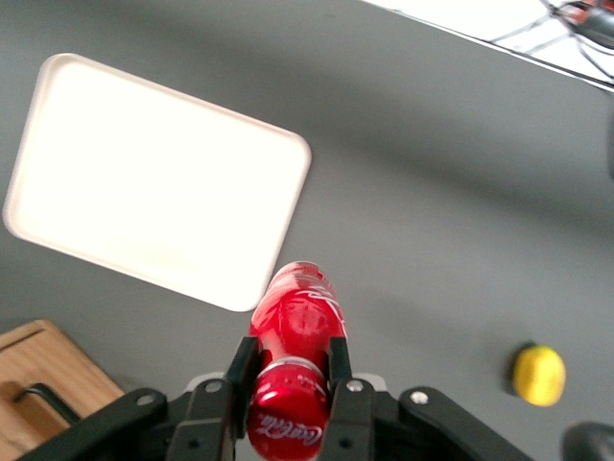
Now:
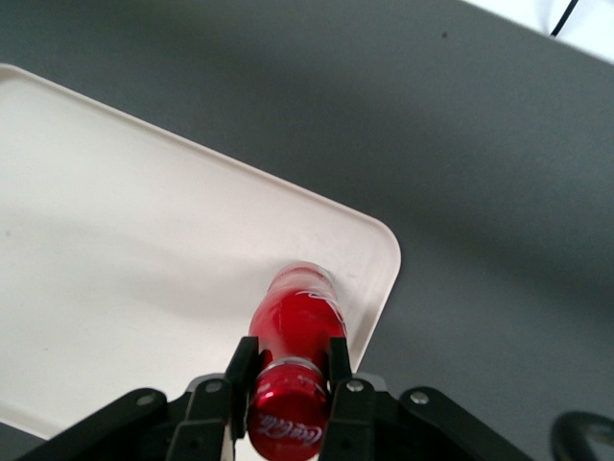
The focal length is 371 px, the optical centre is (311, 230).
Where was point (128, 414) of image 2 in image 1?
on the gripper
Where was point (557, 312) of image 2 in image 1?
[413, 188]
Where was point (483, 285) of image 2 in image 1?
[366, 173]
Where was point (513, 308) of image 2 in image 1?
[386, 186]
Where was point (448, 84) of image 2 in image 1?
[340, 50]
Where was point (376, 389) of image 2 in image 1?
on the gripper
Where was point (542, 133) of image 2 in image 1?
[400, 77]
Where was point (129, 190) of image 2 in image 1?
[153, 126]
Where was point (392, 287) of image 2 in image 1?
[312, 176]
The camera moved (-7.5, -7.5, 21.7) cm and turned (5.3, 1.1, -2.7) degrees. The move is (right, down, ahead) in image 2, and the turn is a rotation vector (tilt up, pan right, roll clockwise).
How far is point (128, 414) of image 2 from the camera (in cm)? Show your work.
Match in image 1: it moves with the camera, so can't triangulate
Depth ≈ 9.9 cm
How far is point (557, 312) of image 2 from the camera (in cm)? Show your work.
Match in image 1: (413, 188)
Lens distortion: small
With the camera's turn undone = (413, 188) rotated by (-5.3, -1.1, 2.7) degrees = (406, 227)
Shift in x = 406 - 557 = -151 px
Pixels from centre = 406 - 311 = 95 px
Depth = (focal length · move right - pixels from centre · move ahead) / shift = (371 · (-7.5) - 95 · 21.7) / (-151) = (-2782.5 - 2061.5) / (-151) = -4844 / (-151) = 32.1 cm
